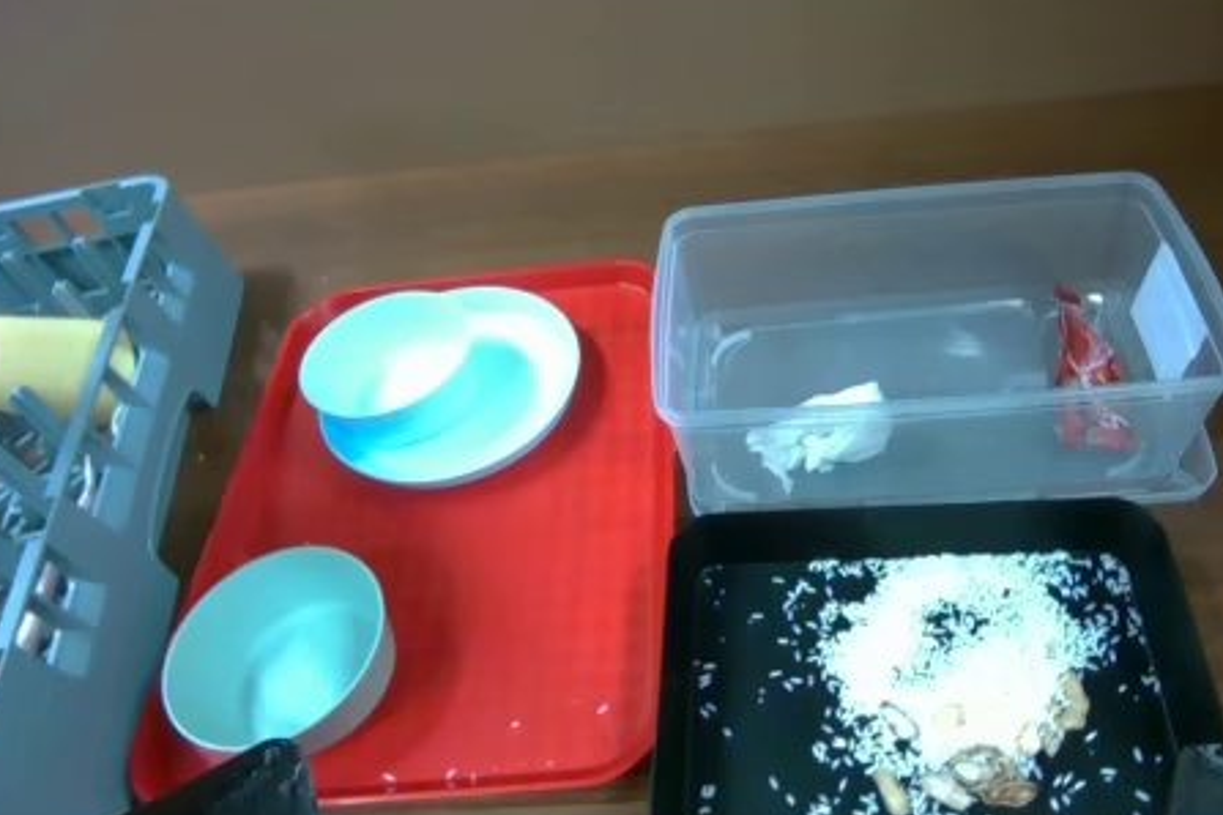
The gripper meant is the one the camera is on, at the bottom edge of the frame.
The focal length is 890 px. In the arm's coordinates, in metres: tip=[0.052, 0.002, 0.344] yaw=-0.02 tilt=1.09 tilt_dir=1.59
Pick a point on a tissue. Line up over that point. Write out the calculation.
Tissue: pixel (805, 447)
Where the gripper would land: below the image
Offset right in the image ≈ 0.012 m
Offset up in the image ≈ 0.285 m
Image right, in the arm's axes = (cos(yaw), sin(yaw)) = (cos(-0.02), sin(-0.02)) = (1.000, -0.020)
Image up, in the arm's axes = (-sin(yaw), cos(yaw)) = (0.020, 1.000)
Move = offset right × image right + offset up × image up = 0.012 × (1.000, -0.020) + 0.285 × (0.020, 1.000) = (0.018, 0.285) m
Goal = tip + move = (0.052, 0.002) + (0.018, 0.285) = (0.070, 0.287) m
Distance to move = √(0.018² + 0.285²) = 0.286 m
Lined up before moving (within 0.02 m)? 0.286 ≥ 0.02, so no
